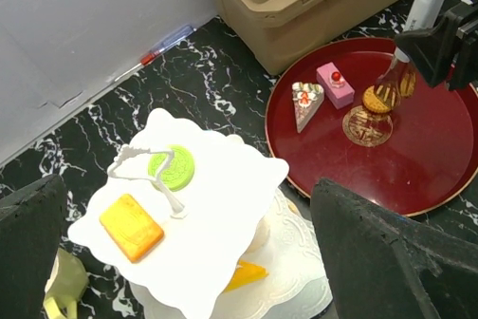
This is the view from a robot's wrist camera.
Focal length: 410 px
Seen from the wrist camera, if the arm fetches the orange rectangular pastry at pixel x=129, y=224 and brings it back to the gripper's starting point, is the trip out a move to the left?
yes
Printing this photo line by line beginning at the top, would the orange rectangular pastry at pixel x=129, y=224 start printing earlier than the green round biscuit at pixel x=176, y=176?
no
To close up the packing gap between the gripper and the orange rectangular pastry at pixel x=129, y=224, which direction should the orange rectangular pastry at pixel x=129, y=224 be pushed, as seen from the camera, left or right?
right
